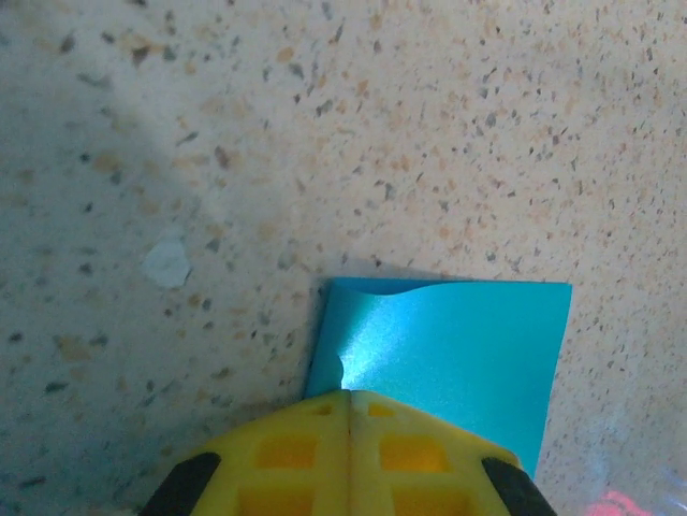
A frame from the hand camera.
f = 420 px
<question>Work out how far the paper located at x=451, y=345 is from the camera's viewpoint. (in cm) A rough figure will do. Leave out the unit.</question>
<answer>11</answer>
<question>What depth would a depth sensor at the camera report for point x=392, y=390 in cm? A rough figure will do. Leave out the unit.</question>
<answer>10</answer>
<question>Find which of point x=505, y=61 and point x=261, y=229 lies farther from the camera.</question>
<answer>point x=505, y=61</answer>
